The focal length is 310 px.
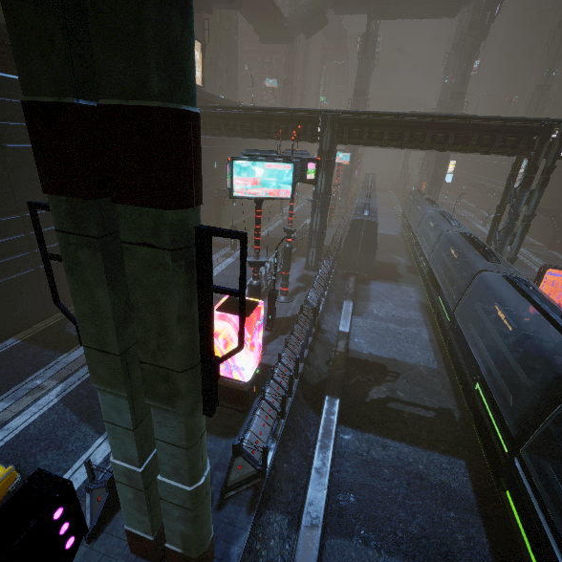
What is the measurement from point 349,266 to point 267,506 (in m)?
20.2

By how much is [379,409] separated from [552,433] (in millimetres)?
6485

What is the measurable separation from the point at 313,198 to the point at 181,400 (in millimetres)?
21223

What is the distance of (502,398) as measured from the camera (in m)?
11.6

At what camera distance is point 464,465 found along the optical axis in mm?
12149

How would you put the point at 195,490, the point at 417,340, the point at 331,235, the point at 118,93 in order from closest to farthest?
the point at 118,93
the point at 195,490
the point at 417,340
the point at 331,235

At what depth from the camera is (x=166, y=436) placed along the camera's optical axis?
5.55 m

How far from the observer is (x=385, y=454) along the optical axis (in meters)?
12.3

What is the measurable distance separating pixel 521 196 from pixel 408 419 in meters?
16.8

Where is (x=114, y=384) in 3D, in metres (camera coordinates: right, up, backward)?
(-2.94, -1.82, -5.31)

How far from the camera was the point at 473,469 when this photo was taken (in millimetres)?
12038

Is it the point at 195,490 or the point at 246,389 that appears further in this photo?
the point at 246,389

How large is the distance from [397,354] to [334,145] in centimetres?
1612

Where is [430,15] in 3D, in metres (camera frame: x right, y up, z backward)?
(21.58, 38.38, -44.94)

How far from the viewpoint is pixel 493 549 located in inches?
380

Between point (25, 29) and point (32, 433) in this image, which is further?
point (32, 433)

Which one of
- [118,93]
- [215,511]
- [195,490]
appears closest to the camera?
[118,93]

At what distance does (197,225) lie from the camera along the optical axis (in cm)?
415

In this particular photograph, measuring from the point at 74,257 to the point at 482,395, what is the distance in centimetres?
1406

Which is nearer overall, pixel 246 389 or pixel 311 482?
pixel 311 482

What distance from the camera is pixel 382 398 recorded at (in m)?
15.1

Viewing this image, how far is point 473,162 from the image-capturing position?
7373cm

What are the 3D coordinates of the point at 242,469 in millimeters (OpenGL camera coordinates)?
(-1240, -5991, -9665)
